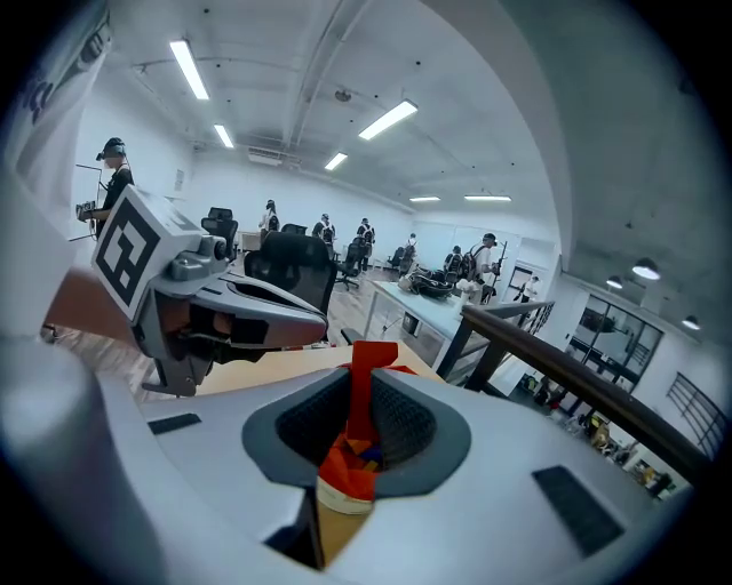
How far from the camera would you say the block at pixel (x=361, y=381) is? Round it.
Approximately 0.10 m.
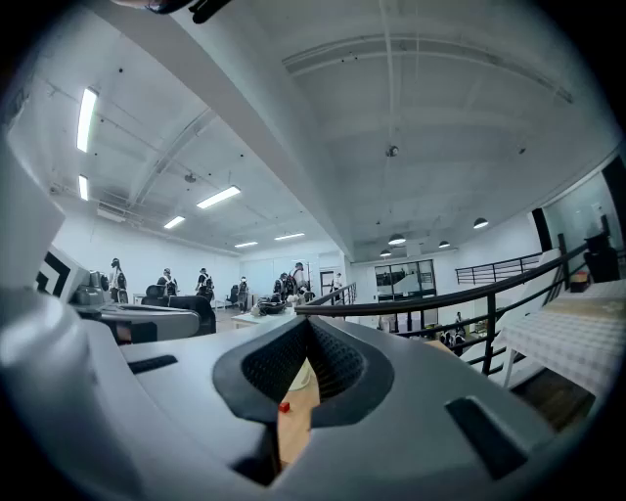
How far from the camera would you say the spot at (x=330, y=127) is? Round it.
Approximately 2.02 m.
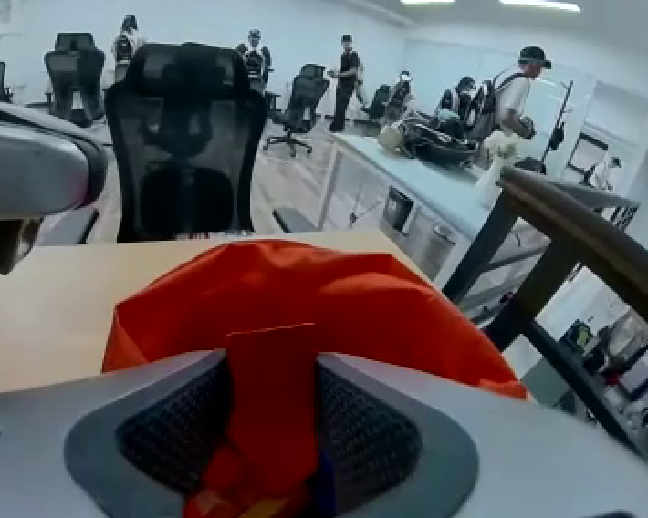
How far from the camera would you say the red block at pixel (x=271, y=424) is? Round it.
Approximately 0.10 m.
